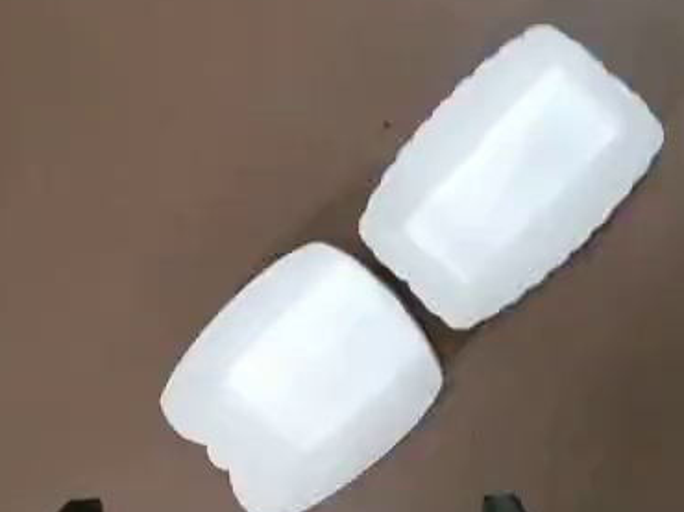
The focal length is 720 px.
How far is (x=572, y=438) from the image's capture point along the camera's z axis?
372 millimetres

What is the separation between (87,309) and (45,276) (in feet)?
0.122

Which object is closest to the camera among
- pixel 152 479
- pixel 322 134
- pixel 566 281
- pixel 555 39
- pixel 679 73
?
pixel 555 39

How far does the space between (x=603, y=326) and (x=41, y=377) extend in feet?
1.180

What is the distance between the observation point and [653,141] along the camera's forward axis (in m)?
0.293

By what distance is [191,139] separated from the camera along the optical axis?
1.346 feet

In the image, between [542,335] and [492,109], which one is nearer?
[492,109]

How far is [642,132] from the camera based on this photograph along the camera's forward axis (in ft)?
0.961

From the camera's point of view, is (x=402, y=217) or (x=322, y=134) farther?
(x=322, y=134)

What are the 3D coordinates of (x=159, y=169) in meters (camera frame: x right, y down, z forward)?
(-0.107, -0.051, 0.420)

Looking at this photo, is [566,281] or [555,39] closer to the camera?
[555,39]

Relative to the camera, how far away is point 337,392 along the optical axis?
364mm

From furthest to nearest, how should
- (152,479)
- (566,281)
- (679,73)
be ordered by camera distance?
(152,479) → (566,281) → (679,73)

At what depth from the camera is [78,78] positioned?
1.400 ft

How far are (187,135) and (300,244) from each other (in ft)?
0.298

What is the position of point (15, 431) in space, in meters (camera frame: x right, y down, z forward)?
(-0.229, 0.124, 0.500)

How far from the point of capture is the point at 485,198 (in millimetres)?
317

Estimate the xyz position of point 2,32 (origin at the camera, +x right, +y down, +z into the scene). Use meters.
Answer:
(-0.209, -0.138, 0.439)

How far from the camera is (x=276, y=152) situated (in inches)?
15.56

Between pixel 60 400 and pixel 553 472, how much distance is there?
12.59 inches

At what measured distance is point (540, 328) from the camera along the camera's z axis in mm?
367

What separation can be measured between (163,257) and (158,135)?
0.239 ft

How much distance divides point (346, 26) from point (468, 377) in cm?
19.6
